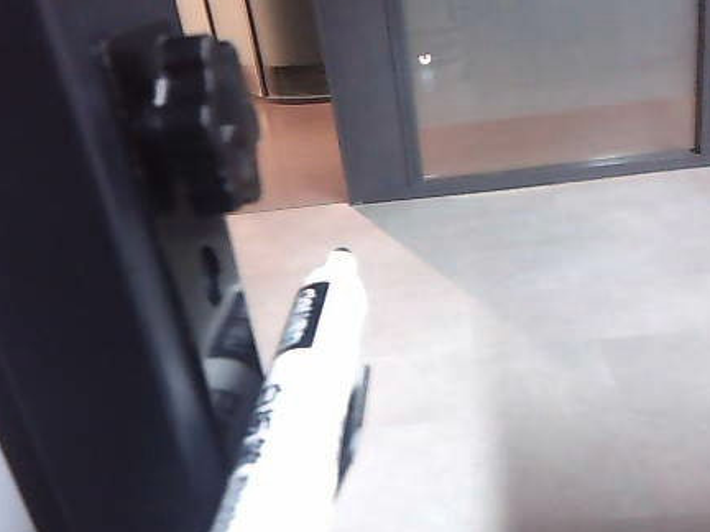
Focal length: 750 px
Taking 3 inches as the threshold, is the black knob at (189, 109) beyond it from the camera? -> yes
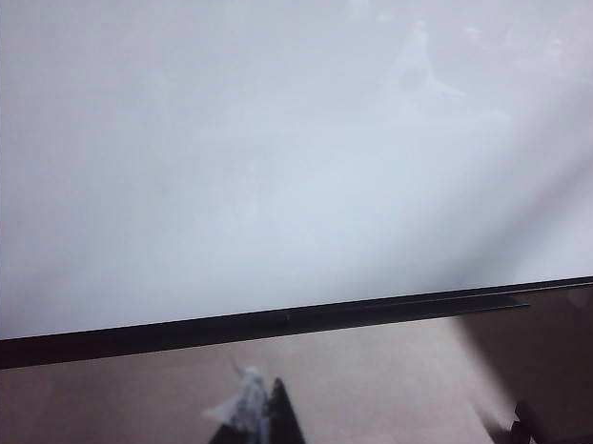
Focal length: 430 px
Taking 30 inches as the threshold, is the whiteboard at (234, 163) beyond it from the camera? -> no
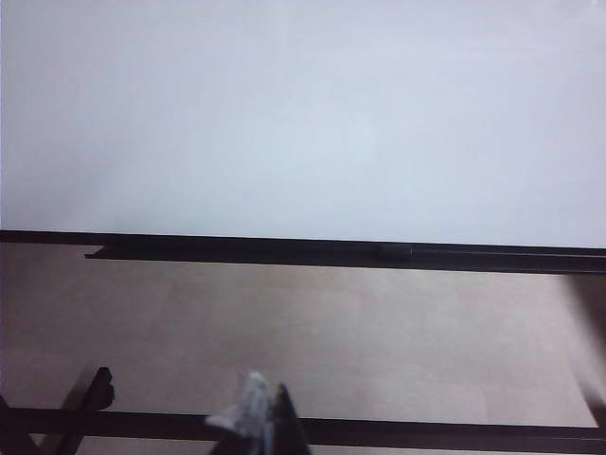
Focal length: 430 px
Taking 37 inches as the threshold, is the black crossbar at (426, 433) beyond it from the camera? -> no
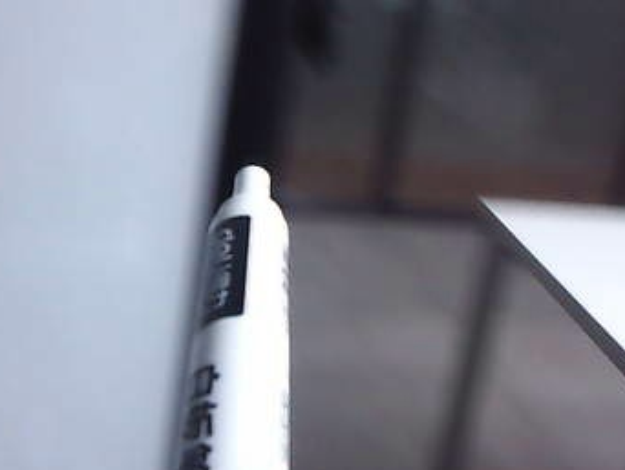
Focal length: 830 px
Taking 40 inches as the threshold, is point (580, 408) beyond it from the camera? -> yes
